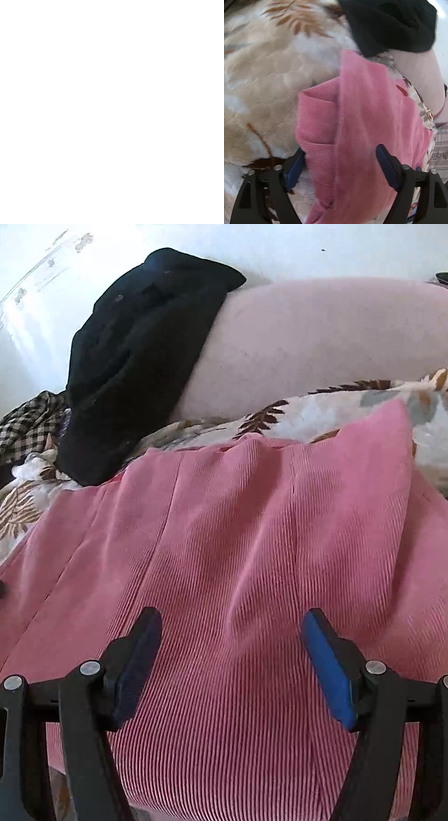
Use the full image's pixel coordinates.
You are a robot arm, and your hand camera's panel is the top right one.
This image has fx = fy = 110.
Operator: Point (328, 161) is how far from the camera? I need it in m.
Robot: 0.104 m.
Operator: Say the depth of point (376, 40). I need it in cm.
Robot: I'd say 21.6 cm.
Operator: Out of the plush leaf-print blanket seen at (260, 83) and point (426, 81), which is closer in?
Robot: The plush leaf-print blanket seen at (260, 83), by the look of it.
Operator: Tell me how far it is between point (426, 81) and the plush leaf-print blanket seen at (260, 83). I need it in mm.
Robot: About 516 mm apart.
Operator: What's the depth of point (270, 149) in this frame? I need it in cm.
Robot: 11.3 cm.
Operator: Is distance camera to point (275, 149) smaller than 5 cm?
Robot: No.
